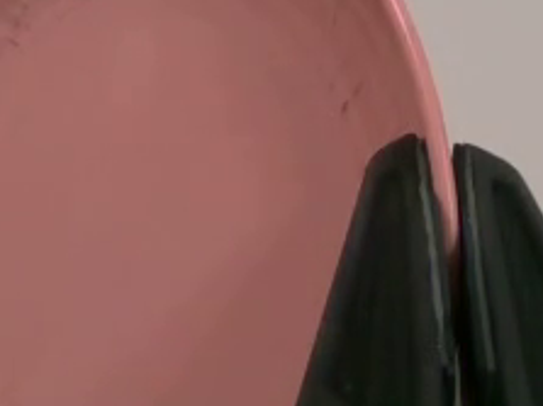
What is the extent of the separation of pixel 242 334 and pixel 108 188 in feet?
0.158

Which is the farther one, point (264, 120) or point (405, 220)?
point (264, 120)

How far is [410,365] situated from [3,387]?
0.448ft

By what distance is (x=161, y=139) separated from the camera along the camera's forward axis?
0.574 ft

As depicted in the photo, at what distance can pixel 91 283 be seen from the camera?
184mm

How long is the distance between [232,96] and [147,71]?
23 millimetres

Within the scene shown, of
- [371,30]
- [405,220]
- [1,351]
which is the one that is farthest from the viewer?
[1,351]

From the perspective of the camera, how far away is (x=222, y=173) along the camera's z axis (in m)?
0.166

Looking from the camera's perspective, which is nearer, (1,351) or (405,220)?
(405,220)

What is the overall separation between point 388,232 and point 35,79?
117 mm

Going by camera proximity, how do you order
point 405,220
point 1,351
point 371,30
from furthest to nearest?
point 1,351
point 371,30
point 405,220

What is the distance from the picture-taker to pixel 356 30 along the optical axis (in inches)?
5.52

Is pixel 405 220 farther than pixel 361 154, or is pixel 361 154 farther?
pixel 361 154

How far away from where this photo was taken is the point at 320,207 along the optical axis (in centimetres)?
14.9

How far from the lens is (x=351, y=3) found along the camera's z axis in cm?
14.0

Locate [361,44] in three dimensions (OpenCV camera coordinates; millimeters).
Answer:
(16, -28, 140)

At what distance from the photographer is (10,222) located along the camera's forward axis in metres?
0.196

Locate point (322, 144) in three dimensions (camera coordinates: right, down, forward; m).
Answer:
(0.010, -0.011, 0.149)

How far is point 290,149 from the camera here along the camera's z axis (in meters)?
0.154

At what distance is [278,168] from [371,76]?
0.028 meters

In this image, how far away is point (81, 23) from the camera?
0.603 ft

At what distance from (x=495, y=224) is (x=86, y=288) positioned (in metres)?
0.109

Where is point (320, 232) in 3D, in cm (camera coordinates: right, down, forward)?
(0.9, 0.5, 14.8)
